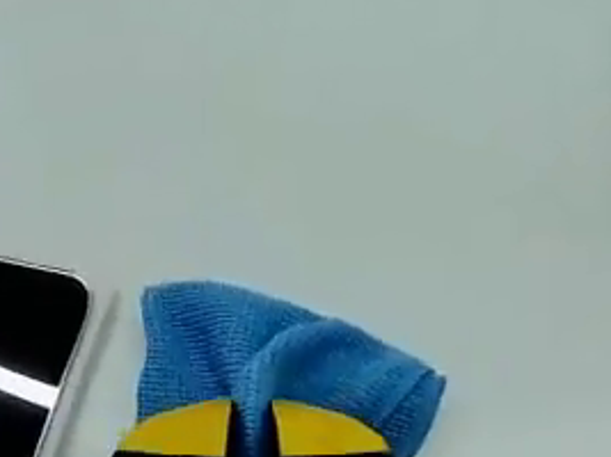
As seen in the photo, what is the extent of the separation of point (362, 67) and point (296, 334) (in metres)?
0.177

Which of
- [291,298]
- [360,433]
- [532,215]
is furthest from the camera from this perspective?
[532,215]

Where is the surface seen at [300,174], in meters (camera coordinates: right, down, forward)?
(-0.002, -0.023, 0.204)

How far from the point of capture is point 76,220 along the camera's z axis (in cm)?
18.7

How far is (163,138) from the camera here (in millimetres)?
218

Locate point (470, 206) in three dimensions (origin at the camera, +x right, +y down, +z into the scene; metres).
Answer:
(0.070, -0.008, 0.195)

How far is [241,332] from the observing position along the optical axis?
125mm

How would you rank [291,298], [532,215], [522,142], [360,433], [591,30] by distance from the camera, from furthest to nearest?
[591,30]
[522,142]
[532,215]
[291,298]
[360,433]

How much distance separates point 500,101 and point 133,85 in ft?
0.661

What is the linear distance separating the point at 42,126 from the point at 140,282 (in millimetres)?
123

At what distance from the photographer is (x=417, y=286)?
17.2 cm

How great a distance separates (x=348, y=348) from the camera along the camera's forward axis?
0.128m

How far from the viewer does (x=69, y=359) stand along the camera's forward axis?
14.6cm

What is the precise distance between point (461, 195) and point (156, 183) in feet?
0.429

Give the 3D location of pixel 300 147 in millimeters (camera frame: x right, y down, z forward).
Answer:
(-2, -36, 213)

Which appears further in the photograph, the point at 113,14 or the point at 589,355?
the point at 113,14

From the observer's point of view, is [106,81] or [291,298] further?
[106,81]

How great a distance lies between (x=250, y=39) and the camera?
27.2 centimetres

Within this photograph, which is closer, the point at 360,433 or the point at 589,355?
the point at 360,433

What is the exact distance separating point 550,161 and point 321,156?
11.3cm

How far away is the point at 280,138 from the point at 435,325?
109 millimetres

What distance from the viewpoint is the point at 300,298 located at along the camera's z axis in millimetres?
168

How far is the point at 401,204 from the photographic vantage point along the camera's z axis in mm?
196
